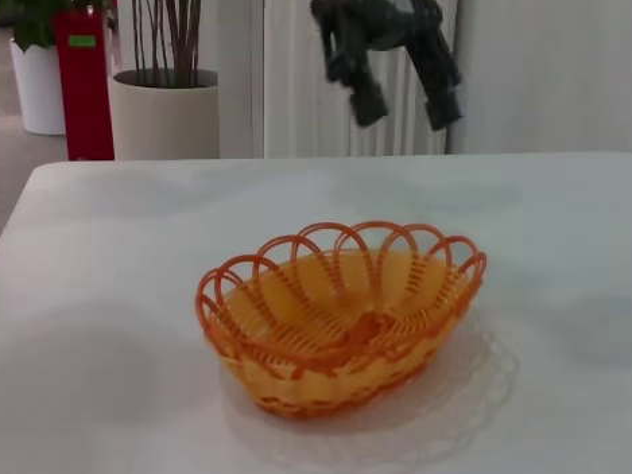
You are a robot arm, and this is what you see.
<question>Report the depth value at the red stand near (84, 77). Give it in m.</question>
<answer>I'd say 3.495 m.</answer>
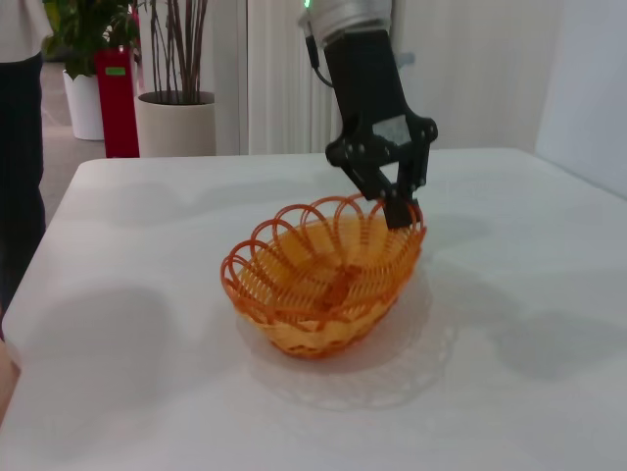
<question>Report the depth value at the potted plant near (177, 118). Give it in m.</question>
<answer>I'd say 2.417 m.</answer>
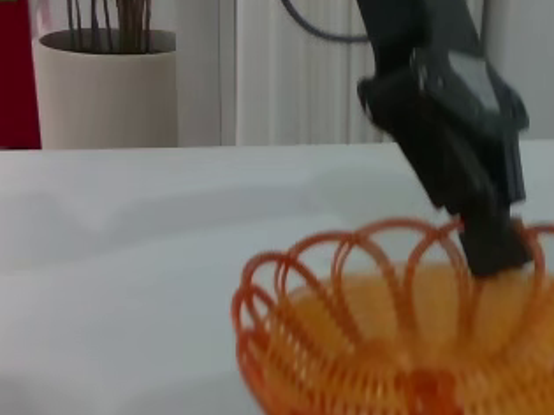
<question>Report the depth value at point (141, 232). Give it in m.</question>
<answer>I'd say 0.616 m.</answer>
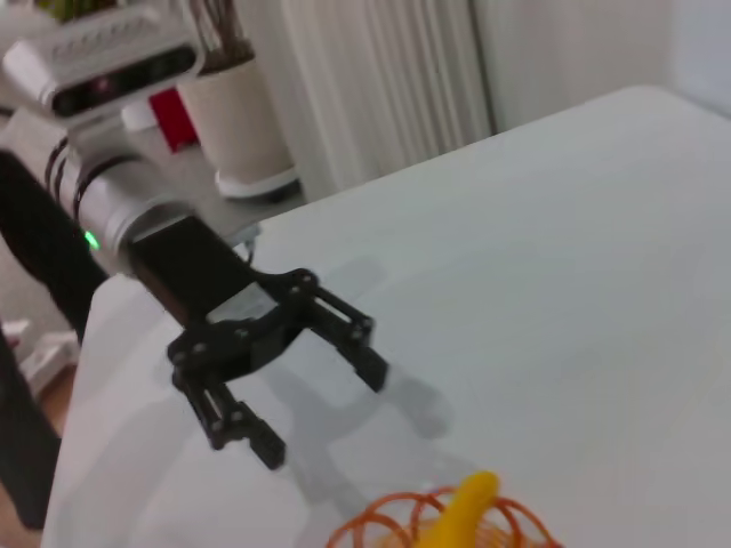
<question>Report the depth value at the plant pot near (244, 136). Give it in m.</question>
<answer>I'd say 2.406 m.</answer>
